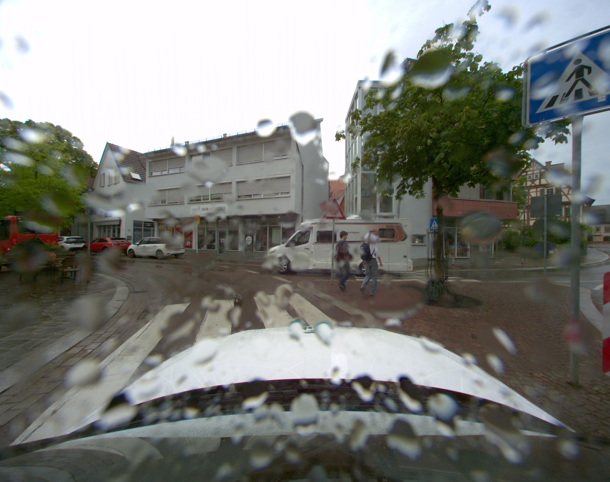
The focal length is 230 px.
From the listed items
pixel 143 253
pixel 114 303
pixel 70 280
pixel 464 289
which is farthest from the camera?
pixel 143 253

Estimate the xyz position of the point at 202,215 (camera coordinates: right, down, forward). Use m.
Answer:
(-8.80, -1.98, 18.75)

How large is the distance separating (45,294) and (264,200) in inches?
475

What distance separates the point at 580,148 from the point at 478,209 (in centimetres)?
1674

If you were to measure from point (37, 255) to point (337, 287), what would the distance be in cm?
1276

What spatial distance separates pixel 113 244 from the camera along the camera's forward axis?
60.6ft

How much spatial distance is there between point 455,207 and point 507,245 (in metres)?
25.5

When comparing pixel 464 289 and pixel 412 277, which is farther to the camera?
pixel 412 277

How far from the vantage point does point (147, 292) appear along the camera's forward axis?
6.86 m

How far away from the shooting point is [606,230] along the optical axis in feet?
233

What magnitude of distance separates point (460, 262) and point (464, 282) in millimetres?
10071

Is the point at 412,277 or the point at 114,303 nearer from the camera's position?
the point at 114,303

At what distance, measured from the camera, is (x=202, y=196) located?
1900 centimetres

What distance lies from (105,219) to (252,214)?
20.3 meters

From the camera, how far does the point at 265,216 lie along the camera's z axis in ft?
56.8

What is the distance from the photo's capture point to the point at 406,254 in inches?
399

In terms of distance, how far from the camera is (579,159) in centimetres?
221

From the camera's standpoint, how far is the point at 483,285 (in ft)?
25.1

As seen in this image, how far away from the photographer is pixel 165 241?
1691cm

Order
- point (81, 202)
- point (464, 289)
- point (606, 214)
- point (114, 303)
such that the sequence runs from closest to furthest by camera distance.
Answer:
1. point (114, 303)
2. point (464, 289)
3. point (81, 202)
4. point (606, 214)

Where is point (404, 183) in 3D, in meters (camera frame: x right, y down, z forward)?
(2.99, -1.73, 7.16)

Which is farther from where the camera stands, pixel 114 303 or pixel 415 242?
pixel 415 242

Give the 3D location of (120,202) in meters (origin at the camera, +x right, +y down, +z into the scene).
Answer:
(-19.77, -3.87, 23.95)
